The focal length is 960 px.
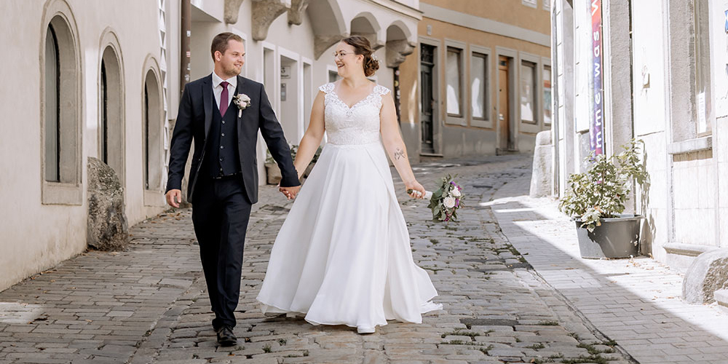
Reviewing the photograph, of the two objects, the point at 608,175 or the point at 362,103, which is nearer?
the point at 362,103

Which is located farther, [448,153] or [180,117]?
[448,153]

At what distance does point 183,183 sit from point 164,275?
597cm

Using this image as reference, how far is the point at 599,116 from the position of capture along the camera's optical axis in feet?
38.9

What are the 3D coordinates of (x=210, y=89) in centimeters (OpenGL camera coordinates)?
(-93, 56, -586)

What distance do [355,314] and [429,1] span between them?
22221 millimetres

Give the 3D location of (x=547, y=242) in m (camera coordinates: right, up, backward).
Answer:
(2.16, -0.71, -11.32)

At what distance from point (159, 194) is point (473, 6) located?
16789 millimetres

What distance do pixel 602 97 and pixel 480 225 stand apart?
8.97 feet

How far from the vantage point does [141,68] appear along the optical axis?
44.2ft

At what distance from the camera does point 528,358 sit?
525 cm

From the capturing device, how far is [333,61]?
905 inches

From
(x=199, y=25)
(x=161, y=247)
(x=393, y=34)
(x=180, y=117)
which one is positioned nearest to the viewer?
(x=180, y=117)

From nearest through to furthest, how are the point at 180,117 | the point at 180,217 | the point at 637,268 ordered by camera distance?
the point at 180,117 → the point at 637,268 → the point at 180,217

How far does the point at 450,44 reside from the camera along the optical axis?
28.4 meters

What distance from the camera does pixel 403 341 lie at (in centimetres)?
566

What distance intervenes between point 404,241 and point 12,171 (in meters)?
3.75

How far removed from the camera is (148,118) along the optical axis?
14.6m

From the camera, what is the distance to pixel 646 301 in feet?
24.1

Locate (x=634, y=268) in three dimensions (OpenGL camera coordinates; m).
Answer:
(2.56, -0.82, -9.14)

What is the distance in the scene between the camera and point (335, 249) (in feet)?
20.0

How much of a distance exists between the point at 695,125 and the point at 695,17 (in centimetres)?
96
